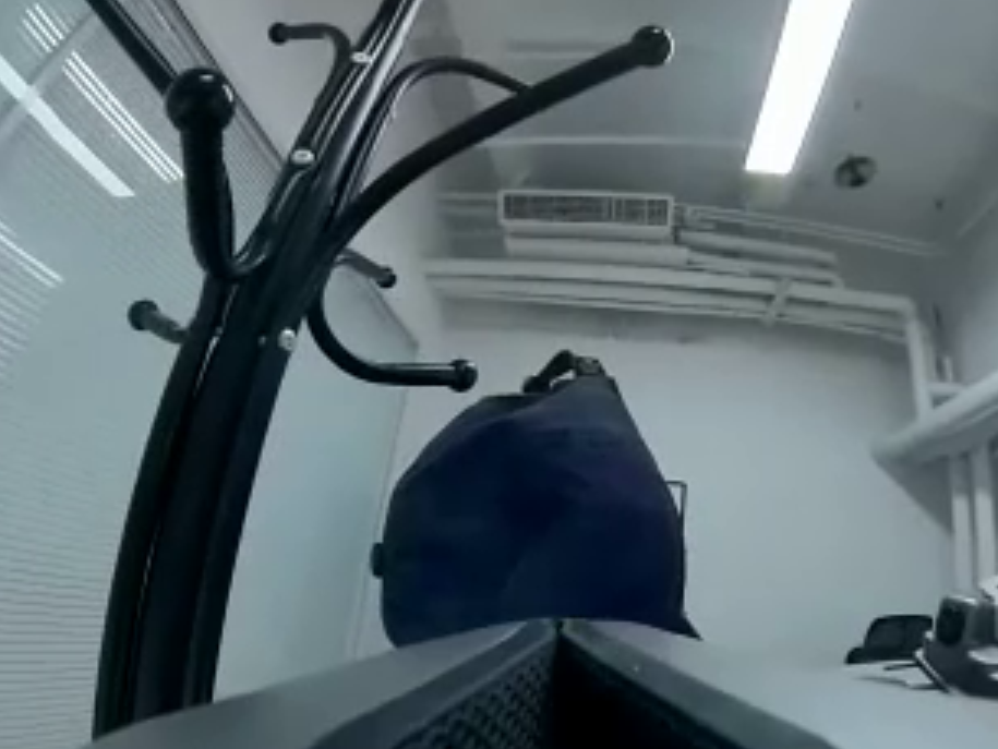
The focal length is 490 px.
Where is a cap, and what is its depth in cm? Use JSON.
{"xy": [534, 508], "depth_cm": 16.2}
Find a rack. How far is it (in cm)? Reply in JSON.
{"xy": [227, 403], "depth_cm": 18.4}
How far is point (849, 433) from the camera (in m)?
2.464
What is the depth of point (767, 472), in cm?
241.8
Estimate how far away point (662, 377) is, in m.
2.654
